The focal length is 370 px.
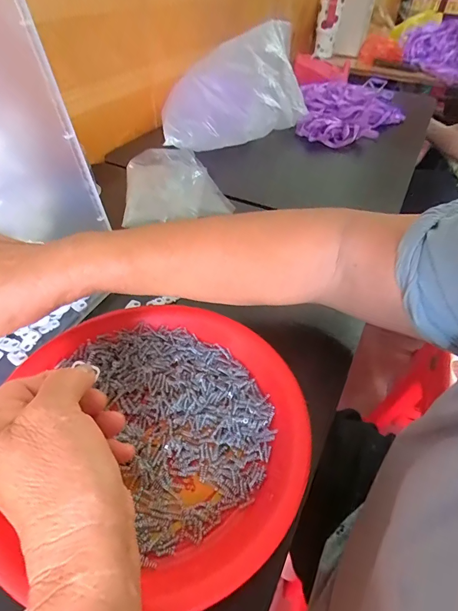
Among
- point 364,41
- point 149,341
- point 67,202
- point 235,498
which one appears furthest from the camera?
point 364,41

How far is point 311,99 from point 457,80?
85.1cm

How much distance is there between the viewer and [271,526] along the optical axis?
23.3 centimetres

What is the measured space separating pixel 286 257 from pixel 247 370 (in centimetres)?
10.4

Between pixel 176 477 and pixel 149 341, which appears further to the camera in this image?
pixel 149 341

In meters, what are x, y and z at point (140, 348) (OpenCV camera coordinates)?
(-0.079, 0.038, 0.333)

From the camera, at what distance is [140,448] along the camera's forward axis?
0.274 metres

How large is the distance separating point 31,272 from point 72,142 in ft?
0.412

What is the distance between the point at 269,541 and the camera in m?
0.225

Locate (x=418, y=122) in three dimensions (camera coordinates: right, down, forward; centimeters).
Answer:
(48.4, -46.6, 94.4)

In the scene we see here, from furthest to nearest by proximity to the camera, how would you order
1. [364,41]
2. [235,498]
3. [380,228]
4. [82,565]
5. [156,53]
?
[364,41]
[156,53]
[380,228]
[235,498]
[82,565]

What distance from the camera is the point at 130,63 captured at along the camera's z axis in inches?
25.93

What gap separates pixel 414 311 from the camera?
253mm

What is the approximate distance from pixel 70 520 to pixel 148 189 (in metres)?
0.453

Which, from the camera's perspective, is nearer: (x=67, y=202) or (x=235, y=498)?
(x=235, y=498)

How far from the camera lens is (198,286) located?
0.996ft

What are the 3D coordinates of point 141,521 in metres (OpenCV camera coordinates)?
(-0.056, 0.140, 0.239)

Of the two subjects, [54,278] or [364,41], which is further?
[364,41]

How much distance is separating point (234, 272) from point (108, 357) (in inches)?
5.27

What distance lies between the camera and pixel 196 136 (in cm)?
63.4

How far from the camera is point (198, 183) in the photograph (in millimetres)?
565

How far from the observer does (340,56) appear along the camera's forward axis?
4.765 feet

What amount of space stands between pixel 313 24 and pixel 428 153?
0.780m
